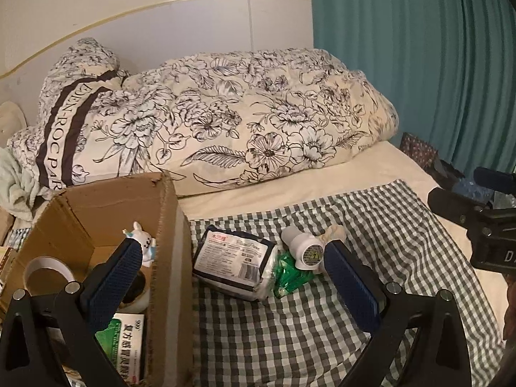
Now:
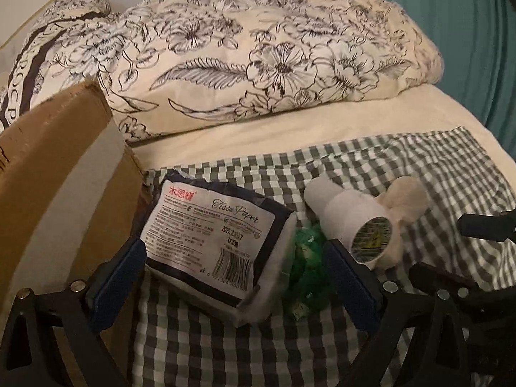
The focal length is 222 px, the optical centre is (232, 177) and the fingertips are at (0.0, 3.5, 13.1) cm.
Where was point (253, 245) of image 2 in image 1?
[258, 260]
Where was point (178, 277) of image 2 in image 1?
[218, 281]
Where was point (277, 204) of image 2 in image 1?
[268, 241]
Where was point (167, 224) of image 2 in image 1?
[212, 253]
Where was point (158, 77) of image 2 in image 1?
[186, 158]
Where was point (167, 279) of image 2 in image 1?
[212, 283]
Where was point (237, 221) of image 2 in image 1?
[249, 249]
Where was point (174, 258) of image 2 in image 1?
[216, 271]
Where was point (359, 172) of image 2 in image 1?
[314, 221]
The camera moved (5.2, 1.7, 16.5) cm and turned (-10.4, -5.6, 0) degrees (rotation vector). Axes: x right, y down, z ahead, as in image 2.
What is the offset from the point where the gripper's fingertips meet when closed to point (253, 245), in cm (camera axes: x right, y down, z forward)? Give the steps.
In image 1: (258, 260)
Lens distortion: too large to triangulate
Depth by eye ≈ 14.3 cm
Right of the camera = (x - centre x) * depth / focal length = (253 - 232) * 14.3 / 222 = 1.4 cm
Down from the camera = (y - centre y) * depth / focal length = (245 - 177) * 14.3 / 222 = 4.4 cm
Offset = (right, down, depth) - fingertips = (1.4, 4.4, 14.3) - (0.0, 3.5, 13.1) = (1.4, 0.9, 1.2) cm
Would closing now pinch that exact spot? maybe
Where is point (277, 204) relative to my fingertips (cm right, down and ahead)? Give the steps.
In image 1: (268, 241)
Lens distortion: too large to triangulate
Depth by eye ≈ 14.8 cm
Right of the camera = (x - centre x) * depth / focal length = (277 - 232) * 14.8 / 222 = 3.0 cm
Down from the camera = (y - centre y) * depth / focal length = (204 - 177) * 14.8 / 222 = 1.8 cm
Offset = (right, down, depth) - fingertips = (3.0, 1.8, 14.8) - (0.0, 3.5, 13.1) = (3.0, -1.7, 1.7) cm
Would closing now pinch that exact spot? no
